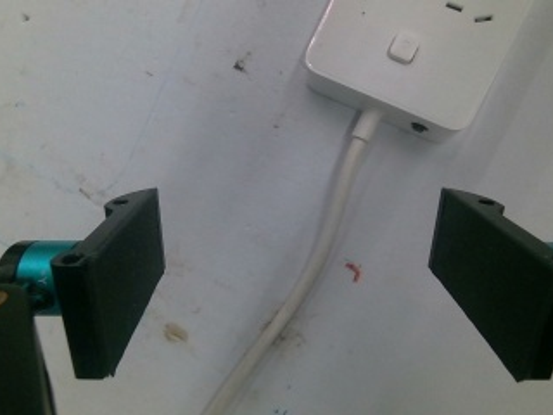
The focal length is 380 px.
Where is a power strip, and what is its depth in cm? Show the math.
Location: (405, 56)
Endpoints: (310, 70), (496, 70)
Span in pixels = 496 − 310 = 186 px
Actual span ≈ 8.6 cm
Distance = focal length × actual span / span in pixels = 380 × 8.6 / 186 = 17.6 cm
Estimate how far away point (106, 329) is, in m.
0.077
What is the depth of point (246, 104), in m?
0.221
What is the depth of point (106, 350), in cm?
7.7
